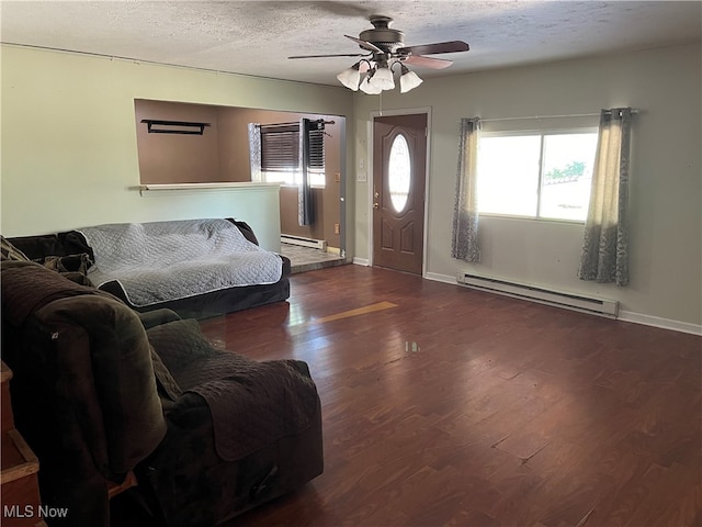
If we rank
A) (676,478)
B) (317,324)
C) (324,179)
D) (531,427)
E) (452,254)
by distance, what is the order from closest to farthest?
(676,478), (531,427), (317,324), (452,254), (324,179)

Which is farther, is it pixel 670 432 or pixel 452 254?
pixel 452 254

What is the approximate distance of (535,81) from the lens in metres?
5.19

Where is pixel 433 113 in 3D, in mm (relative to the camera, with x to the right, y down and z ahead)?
(965, -1745, 6102)

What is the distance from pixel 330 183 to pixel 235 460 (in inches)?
243

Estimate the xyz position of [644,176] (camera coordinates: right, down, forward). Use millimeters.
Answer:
(2579, -767, 4602)

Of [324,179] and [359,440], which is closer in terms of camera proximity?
[359,440]

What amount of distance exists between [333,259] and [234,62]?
3.00 meters

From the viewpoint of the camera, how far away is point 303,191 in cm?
811

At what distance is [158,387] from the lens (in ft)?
6.70

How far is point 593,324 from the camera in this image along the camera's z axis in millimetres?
4723

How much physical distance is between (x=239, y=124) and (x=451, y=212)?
445 cm

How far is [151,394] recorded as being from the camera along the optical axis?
5.79ft

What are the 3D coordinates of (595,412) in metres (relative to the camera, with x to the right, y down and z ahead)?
(1.43, 0.87, 3.08)

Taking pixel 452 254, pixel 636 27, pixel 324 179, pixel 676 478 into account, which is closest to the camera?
pixel 676 478

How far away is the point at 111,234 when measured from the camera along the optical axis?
4.84 metres

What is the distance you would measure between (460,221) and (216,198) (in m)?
2.76

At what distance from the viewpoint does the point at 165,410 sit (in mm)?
1941

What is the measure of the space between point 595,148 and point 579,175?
0.28 metres

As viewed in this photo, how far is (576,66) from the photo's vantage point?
4879 millimetres

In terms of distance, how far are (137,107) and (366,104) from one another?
12.0 ft

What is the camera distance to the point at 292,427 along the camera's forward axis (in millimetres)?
2182

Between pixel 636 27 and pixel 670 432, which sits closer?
pixel 670 432
